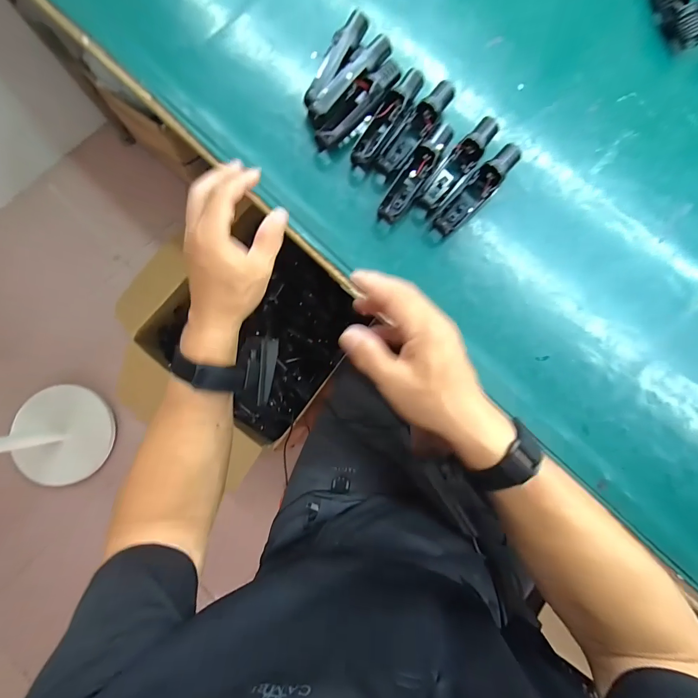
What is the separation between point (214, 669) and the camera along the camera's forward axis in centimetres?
21.8

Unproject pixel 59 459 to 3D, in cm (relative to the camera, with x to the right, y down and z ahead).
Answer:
(-85.4, 32.5, 103.0)

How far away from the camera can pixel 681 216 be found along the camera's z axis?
1.300 ft

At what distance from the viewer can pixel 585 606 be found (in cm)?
26.3

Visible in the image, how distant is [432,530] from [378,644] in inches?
8.05

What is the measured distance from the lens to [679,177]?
1.338ft

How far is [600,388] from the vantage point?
1.201 feet

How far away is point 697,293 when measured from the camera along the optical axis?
38.1 centimetres

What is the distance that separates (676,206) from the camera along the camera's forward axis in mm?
400

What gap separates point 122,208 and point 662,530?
5.432 ft

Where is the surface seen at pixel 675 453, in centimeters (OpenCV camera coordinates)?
(33.6, 10.8, 35.9)

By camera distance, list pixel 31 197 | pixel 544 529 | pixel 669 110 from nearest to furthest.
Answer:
pixel 544 529 → pixel 669 110 → pixel 31 197

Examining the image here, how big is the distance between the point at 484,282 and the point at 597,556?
25.7cm

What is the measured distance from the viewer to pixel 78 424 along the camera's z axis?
3.468 ft

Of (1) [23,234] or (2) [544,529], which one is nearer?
(2) [544,529]

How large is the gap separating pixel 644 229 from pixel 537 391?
221mm

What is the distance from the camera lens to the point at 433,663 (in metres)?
0.24

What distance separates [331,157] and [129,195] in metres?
1.24

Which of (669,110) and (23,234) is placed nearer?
(669,110)

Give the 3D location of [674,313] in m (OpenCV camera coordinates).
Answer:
(0.355, -0.039, 0.381)

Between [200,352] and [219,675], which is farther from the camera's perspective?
[200,352]

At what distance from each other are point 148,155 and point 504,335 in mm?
1416

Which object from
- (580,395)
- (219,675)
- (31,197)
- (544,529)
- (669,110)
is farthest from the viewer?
(31,197)
